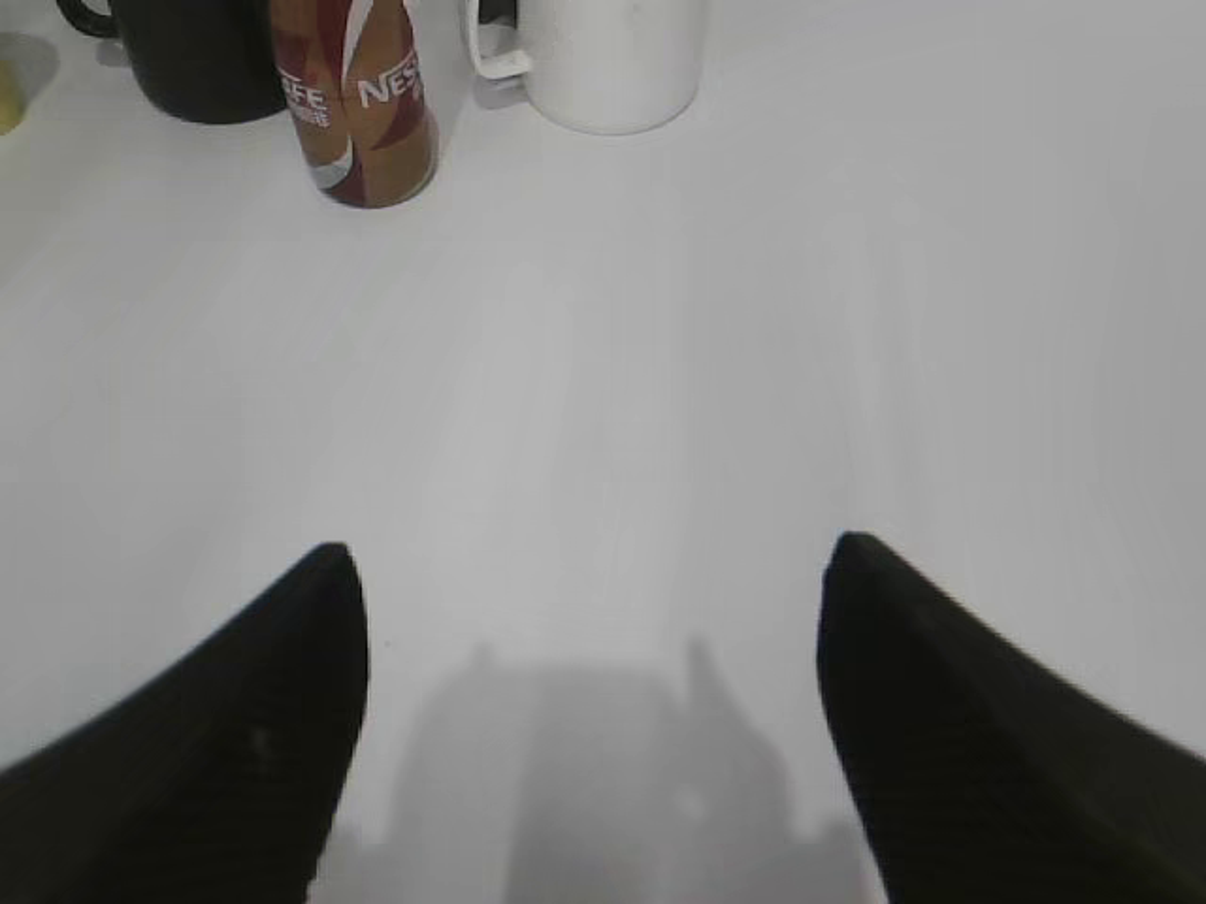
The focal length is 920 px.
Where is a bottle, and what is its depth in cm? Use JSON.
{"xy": [345, 51], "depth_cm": 33.9}
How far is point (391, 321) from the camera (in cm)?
35.9
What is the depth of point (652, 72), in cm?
41.2
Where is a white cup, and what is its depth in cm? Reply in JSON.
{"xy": [609, 66], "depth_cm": 40.2}
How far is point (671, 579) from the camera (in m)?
0.29
